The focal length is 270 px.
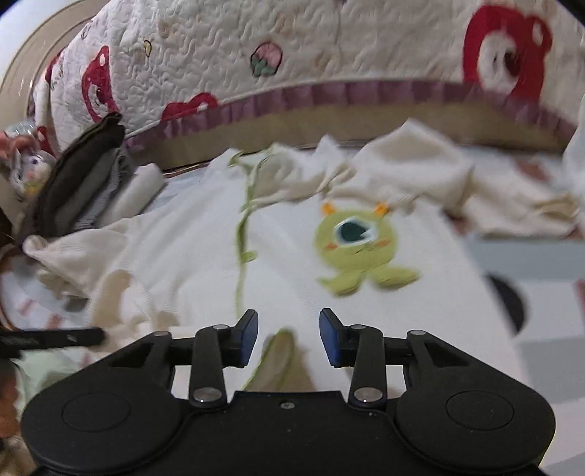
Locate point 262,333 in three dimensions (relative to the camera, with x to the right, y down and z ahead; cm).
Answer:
(-2.3, 7.4, 24.8)

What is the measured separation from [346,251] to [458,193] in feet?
0.49

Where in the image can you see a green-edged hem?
(277, 351)

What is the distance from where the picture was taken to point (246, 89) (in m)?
0.46

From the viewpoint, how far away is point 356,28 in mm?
323

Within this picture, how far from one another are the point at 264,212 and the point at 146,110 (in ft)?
1.54

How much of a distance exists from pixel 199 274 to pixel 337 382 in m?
0.22

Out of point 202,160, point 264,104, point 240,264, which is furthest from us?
point 202,160

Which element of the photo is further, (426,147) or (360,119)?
(360,119)

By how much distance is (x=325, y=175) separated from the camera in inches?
14.42

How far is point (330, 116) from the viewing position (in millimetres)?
463

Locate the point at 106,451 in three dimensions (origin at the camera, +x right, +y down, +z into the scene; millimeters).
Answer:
(-33, 36, 32)

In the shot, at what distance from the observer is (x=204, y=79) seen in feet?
1.52

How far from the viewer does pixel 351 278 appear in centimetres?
26.1

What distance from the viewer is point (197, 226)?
411 millimetres

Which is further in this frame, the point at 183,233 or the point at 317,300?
the point at 183,233

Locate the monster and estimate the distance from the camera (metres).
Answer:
[356, 249], 0.288 metres

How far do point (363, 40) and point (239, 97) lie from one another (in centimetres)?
26.9

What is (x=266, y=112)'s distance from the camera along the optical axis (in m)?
0.49
